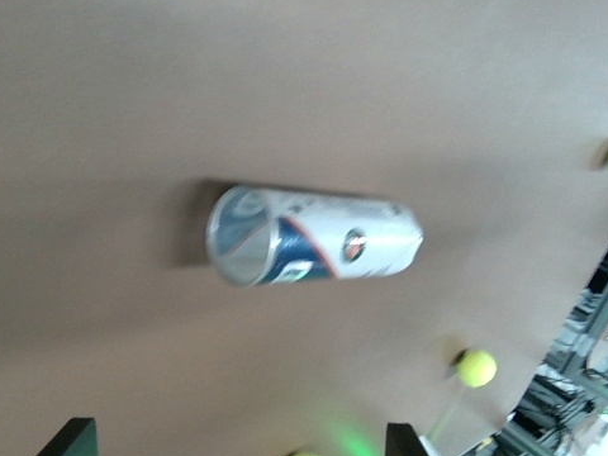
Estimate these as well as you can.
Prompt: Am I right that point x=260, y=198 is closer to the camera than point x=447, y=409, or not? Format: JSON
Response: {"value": true}

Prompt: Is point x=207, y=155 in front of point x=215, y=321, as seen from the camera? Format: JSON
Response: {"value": true}

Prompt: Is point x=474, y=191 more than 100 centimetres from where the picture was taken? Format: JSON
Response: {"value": false}

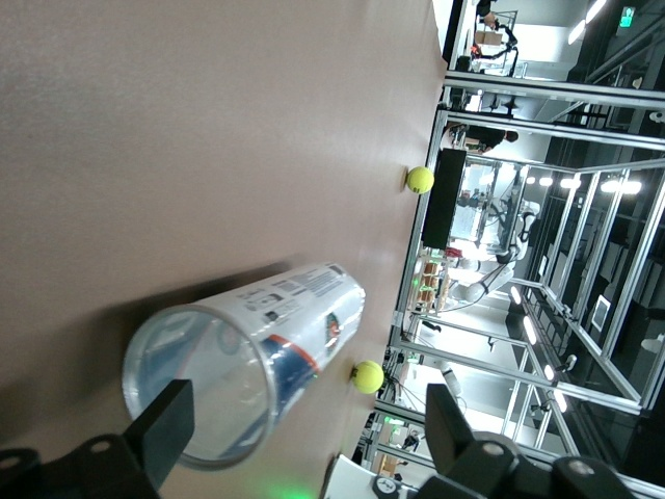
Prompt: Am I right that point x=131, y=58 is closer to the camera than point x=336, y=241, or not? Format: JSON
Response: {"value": true}

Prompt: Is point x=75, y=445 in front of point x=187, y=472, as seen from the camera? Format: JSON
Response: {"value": true}

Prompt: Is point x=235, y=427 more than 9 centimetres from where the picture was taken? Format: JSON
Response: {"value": true}

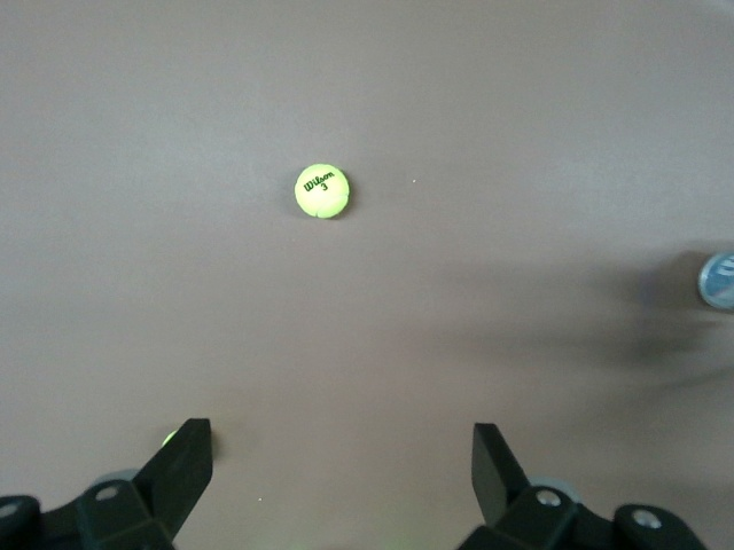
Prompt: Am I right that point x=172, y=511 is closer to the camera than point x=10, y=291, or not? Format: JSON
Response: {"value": true}

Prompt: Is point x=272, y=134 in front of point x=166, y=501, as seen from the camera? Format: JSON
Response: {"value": false}

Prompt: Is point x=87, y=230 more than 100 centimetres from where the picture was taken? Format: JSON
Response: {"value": false}

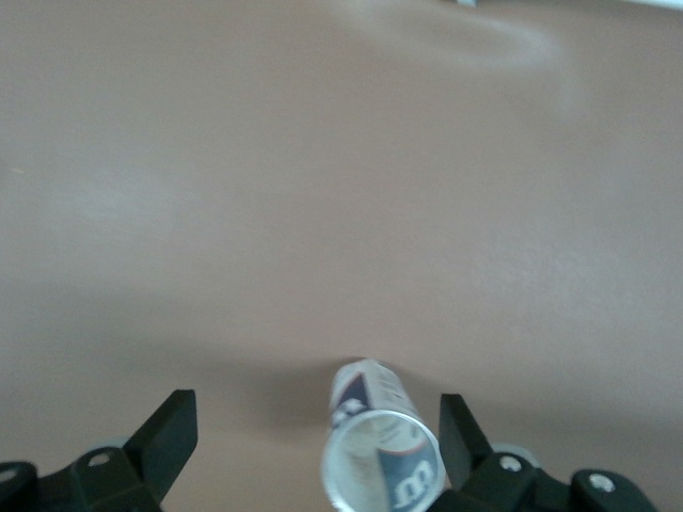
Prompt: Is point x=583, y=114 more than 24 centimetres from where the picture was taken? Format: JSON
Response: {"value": true}

